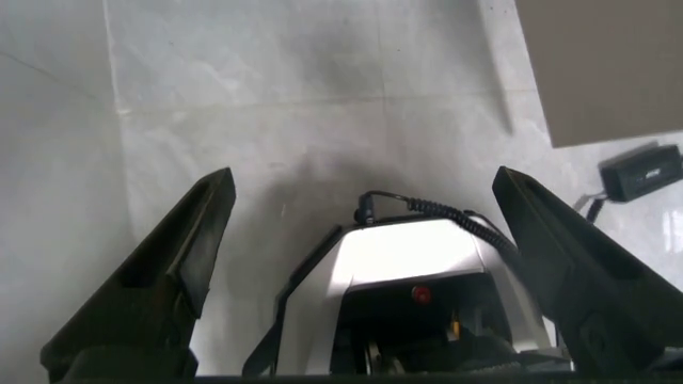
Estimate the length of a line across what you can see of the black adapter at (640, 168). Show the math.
Actual size ≈ 10.4 cm
Edges: (635, 154), (649, 192)
Size in pixels = √((649 − 635)² + (192 − 154)²) = 40 px
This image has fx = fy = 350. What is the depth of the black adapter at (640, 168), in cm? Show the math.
Distance = focal length × actual size ÷ size in pixels = 350 × 10.4 ÷ 40 = 91.0 cm
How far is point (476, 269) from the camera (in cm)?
57.4
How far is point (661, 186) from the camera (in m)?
0.890
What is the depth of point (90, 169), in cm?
57.7
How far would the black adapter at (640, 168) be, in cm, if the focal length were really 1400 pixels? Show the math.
Distance = focal length × actual size ÷ size in pixels = 1400 × 10.4 ÷ 40 = 364.0 cm
